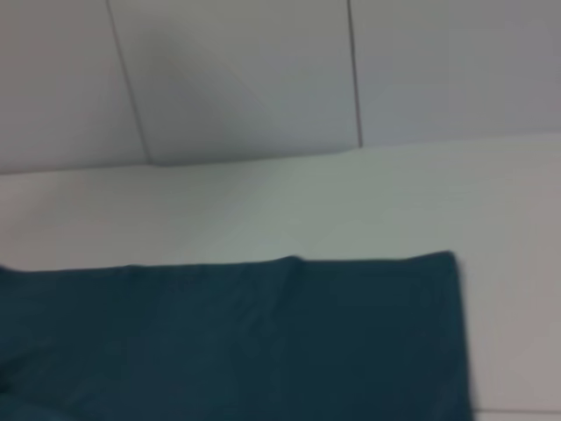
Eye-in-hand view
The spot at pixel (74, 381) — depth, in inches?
Approx. 17.4 inches.
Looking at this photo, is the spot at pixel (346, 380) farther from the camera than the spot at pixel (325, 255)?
No.
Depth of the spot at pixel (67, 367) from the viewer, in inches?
Approx. 18.0 inches.
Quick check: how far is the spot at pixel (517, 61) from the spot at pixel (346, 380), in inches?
Approx. 23.6 inches.
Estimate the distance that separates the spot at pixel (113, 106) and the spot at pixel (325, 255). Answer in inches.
Approx. 22.0 inches.
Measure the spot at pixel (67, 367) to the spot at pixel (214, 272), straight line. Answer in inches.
Approx. 6.7 inches.
